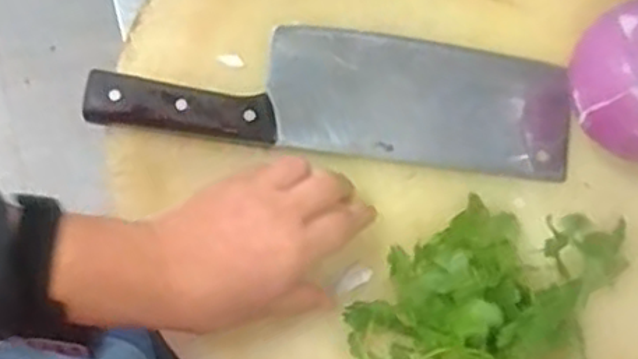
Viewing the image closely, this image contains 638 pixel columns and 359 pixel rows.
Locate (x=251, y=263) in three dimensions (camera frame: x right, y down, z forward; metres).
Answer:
(-0.035, 0.043, 0.428)

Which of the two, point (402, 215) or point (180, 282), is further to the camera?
point (402, 215)

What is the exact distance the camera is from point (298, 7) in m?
0.563

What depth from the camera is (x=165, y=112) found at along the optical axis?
0.516 metres

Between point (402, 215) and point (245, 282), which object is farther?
point (402, 215)

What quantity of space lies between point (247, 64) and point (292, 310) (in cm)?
16.9

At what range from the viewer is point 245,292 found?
433 mm

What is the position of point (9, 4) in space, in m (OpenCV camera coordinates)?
(-0.552, -0.310, 1.485)

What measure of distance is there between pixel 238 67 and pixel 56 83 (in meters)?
1.014

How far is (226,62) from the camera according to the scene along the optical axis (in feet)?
1.799

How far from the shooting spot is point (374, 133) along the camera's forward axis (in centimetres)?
53.3

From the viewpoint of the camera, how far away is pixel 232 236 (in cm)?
43.1

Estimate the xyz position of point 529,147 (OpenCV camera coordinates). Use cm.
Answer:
(13.6, -2.1, 53.9)

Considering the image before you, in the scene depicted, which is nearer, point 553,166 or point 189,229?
point 189,229

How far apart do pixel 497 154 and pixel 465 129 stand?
26 millimetres

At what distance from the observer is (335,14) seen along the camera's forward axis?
563 mm

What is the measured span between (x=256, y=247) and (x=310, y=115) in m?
0.134

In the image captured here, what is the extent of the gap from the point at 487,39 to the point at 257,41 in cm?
15.4

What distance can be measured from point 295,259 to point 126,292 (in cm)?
8.9

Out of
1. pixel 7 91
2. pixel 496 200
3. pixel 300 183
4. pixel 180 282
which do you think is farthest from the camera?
pixel 7 91

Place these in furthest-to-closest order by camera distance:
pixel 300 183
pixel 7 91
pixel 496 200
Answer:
1. pixel 7 91
2. pixel 496 200
3. pixel 300 183

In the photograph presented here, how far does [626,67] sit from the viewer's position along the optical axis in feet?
1.557

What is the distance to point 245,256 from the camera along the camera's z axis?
42.8 centimetres
